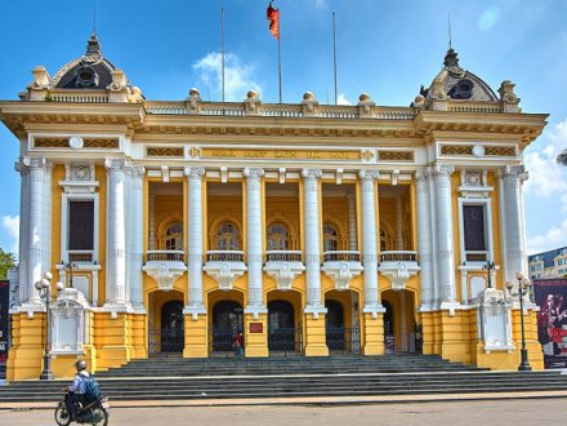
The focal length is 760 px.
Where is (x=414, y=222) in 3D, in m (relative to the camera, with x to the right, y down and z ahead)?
(6.01, 0.44, 34.88)

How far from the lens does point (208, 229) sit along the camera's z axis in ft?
125

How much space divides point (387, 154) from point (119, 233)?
41.4 feet

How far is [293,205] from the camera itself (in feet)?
128

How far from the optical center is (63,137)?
106 feet

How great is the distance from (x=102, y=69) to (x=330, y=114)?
10.6m

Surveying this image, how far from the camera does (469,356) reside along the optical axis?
1295 inches

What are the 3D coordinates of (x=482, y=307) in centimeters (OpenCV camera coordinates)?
(841, 400, 3202)

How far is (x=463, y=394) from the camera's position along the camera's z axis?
25503mm

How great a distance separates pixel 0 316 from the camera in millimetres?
31444

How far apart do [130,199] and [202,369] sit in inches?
336

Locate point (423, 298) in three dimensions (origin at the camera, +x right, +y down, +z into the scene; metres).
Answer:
(6.35, 3.89, 34.43)

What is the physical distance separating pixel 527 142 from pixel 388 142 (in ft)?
22.0

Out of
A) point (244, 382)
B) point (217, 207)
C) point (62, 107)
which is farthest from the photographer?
point (217, 207)

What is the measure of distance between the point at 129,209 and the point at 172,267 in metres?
3.14

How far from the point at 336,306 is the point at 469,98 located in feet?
40.1

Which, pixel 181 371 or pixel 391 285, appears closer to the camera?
pixel 181 371

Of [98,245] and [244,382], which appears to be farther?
[98,245]

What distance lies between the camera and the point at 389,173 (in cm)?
3504

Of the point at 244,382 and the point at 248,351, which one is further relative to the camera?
the point at 248,351

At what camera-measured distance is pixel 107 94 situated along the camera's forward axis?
32.7m

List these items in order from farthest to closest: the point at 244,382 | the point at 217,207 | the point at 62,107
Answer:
the point at 217,207
the point at 62,107
the point at 244,382

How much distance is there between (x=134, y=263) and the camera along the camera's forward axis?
33.1 m
